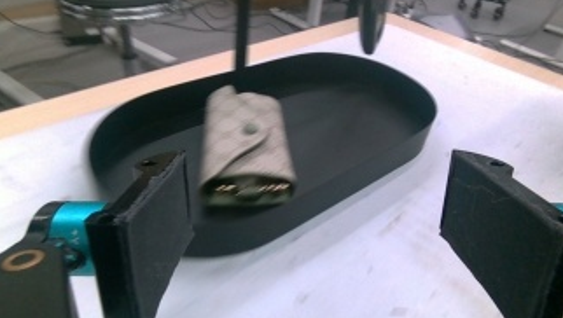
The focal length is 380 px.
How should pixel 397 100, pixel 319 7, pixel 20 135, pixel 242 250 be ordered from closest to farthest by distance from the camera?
pixel 242 250 < pixel 20 135 < pixel 397 100 < pixel 319 7

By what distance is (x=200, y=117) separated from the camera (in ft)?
1.069

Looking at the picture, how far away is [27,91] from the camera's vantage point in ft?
4.613

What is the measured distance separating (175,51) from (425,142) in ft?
6.042

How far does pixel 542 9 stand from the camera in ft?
10.724

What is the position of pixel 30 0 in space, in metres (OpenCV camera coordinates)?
(-1.001, -0.631, 1.529)

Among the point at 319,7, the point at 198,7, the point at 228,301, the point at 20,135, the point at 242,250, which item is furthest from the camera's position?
the point at 198,7

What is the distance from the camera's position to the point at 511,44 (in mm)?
2575

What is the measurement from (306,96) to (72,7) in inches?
31.94

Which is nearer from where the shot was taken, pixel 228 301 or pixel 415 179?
pixel 228 301

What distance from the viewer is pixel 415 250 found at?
0.241 meters

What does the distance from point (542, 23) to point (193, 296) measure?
3.678 metres

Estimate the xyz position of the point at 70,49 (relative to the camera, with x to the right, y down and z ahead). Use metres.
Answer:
(-1.014, -0.525, 1.838)

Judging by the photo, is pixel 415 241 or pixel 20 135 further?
pixel 20 135

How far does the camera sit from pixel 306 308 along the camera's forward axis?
0.202 m

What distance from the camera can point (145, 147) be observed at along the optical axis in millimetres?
292

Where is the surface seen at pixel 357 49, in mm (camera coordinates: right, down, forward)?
(99, -142, 496)

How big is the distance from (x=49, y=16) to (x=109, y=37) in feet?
1.794

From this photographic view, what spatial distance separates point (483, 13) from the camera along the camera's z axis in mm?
3083

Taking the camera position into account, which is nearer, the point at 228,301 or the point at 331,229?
the point at 228,301

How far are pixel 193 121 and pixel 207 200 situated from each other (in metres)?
0.098

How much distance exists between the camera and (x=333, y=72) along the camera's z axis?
0.401 metres

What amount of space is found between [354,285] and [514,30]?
3.222 metres
